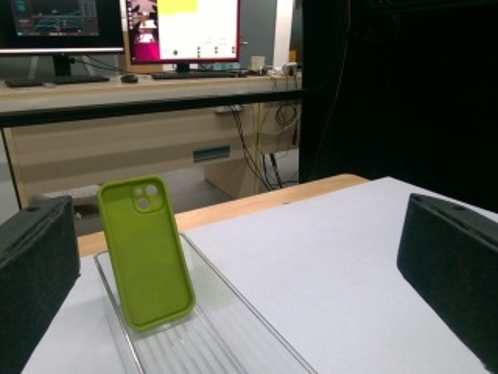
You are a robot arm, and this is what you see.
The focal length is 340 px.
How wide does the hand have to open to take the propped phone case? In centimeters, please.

My estimate is 7.7 cm.

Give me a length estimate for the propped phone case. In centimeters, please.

Best guess, 15.6 cm.

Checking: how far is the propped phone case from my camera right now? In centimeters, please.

Somewhere near 36.0 cm.

